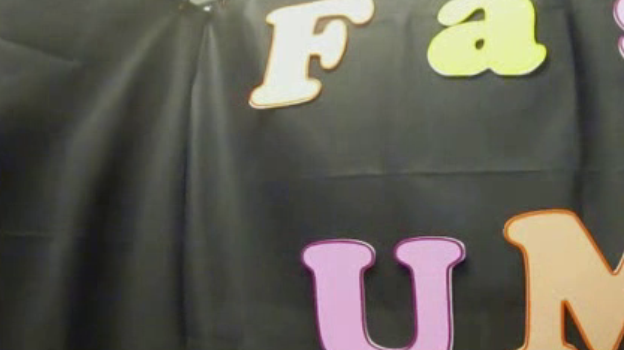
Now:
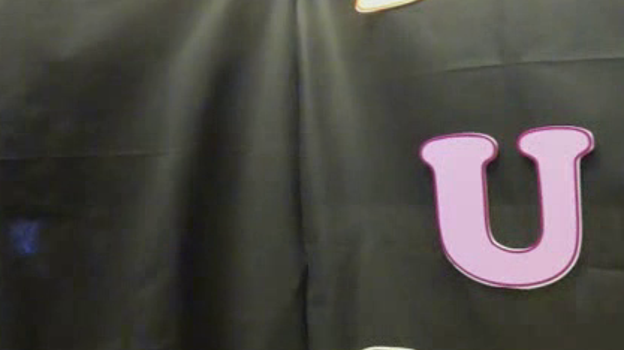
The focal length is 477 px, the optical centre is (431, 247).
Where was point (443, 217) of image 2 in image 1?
[323, 318]
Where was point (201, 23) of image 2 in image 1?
[102, 102]
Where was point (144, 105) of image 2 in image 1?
[41, 184]
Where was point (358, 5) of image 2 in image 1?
[251, 100]
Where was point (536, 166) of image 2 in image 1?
[411, 274]
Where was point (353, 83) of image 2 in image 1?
[240, 181]
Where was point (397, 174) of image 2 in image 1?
[279, 276]
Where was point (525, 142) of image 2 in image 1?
[402, 251]
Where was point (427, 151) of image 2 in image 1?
[308, 255]
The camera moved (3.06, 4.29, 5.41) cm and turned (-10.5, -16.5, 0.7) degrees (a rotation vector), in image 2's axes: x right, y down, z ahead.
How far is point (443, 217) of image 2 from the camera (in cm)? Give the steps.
In image 1: (323, 318)
Lens distortion: too large to triangulate
Depth by eye ≈ 85.3 cm
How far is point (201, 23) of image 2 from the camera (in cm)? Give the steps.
In image 1: (102, 102)
Lens distortion: too large to triangulate
Depth by eye ≈ 80.4 cm
